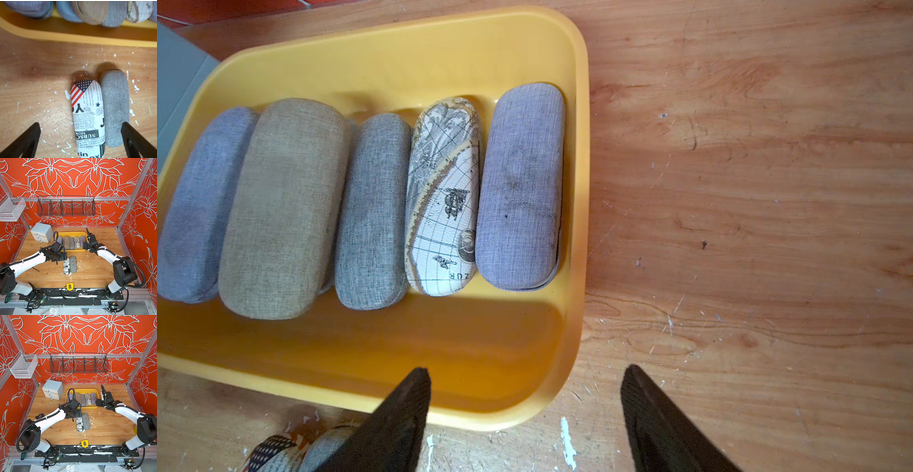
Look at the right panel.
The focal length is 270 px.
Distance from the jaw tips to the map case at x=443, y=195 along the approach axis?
5.0 inches from the fingertips.
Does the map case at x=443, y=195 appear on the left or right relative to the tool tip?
Going by the photo, left.
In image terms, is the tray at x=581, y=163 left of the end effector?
no
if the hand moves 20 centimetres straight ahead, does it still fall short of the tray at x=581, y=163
no
